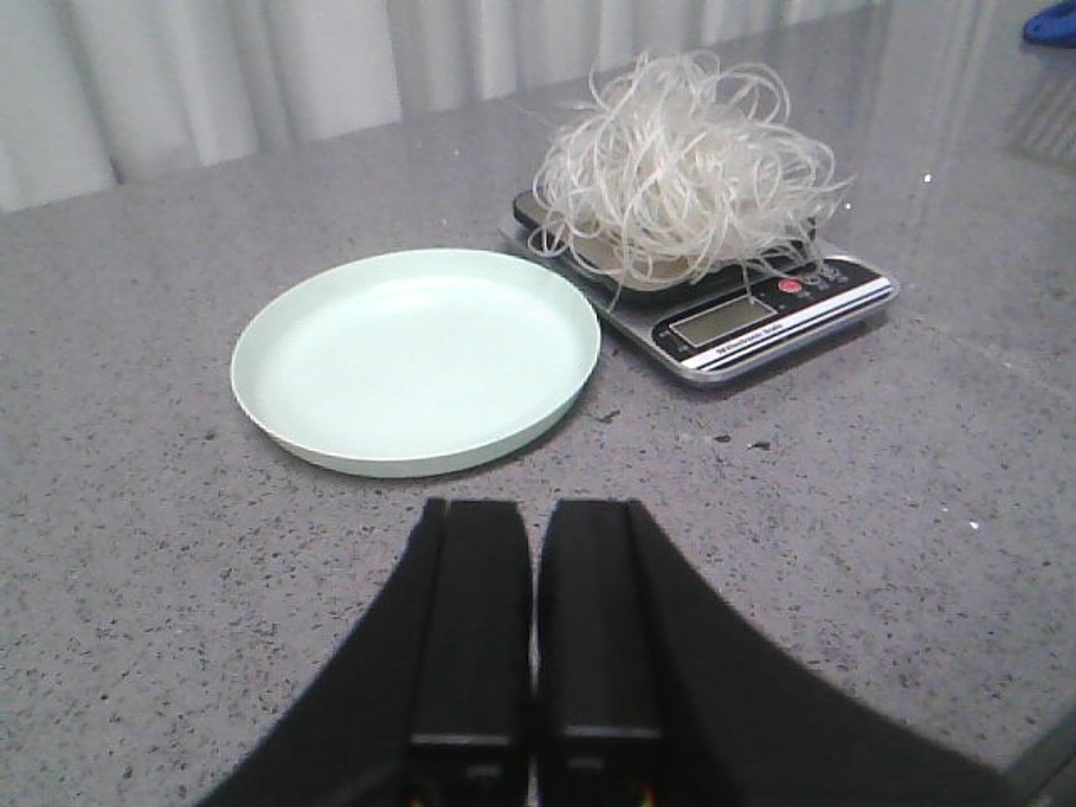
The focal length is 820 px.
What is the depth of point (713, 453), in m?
0.37
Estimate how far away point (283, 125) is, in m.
0.72
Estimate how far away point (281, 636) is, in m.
0.30
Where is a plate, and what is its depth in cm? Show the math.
Pixel: (421, 362)
Endpoints: (233, 383), (599, 343)
Size in pixels = sqrt((599 - 233)^2 + (383 - 343)^2) = 368 px
Real size: about 17.8 cm
Distance = focal length * real size / size in pixels = 820 * 17.8 / 368 = 39.7 cm
